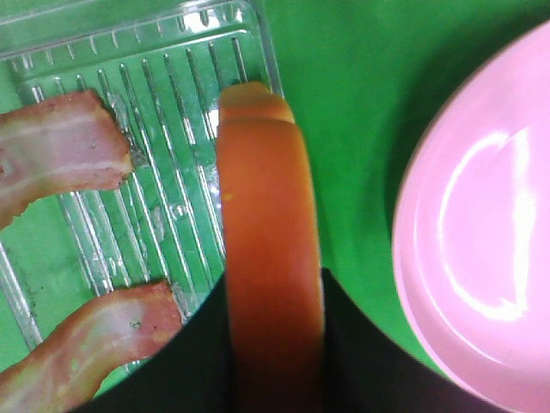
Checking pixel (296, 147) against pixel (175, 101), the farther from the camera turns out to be pixel (175, 101).
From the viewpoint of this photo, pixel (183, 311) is 23.3 cm away.
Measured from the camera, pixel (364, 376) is 6.9 cm away.
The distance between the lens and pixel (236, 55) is 19.9 cm.
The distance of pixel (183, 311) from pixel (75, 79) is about 13.1 cm.
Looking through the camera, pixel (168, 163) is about 21.5 cm away.
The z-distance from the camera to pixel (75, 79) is 20.4 cm.
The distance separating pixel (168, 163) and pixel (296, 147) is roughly 14.2 cm.
